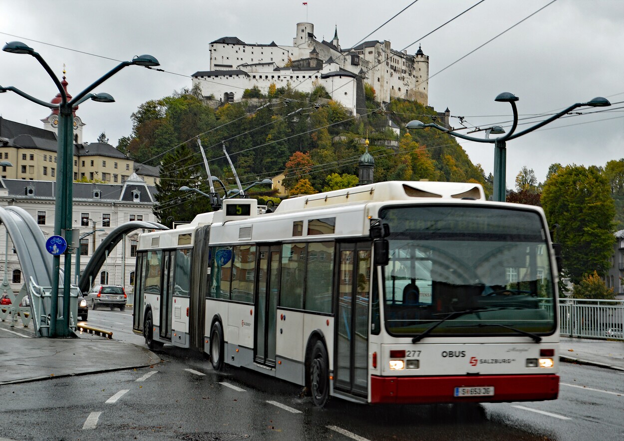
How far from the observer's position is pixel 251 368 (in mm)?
13758

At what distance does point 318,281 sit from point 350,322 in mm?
1291

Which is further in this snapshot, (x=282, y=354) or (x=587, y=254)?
(x=587, y=254)

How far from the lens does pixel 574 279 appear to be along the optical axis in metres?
78.8

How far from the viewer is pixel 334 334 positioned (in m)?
10.5

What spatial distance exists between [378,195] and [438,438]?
307 cm

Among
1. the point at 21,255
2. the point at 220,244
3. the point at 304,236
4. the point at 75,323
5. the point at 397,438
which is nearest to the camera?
the point at 397,438

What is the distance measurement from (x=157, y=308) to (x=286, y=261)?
29.1 feet

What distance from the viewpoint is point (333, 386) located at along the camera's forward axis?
10.3 meters

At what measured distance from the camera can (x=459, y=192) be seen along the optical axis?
10555 mm

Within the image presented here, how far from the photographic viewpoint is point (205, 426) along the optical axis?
9445 mm

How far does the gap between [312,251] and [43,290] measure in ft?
49.9

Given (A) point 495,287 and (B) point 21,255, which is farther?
(B) point 21,255

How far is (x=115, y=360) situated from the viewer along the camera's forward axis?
54.6 feet

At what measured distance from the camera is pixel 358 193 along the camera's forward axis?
36.1 feet

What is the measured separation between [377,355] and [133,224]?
148 feet

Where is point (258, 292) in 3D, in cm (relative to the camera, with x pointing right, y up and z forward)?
(-85, -115, 1357)

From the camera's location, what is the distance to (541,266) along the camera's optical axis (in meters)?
9.74

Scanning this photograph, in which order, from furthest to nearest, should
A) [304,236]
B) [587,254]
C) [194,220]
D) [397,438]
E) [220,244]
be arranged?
[587,254], [194,220], [220,244], [304,236], [397,438]

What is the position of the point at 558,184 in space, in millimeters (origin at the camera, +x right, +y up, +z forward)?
(22877, 3361, 79312)

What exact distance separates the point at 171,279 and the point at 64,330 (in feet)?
15.2

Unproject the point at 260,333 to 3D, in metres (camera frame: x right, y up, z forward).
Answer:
(-0.81, -1.78, 13.42)

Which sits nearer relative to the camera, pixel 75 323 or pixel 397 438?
pixel 397 438
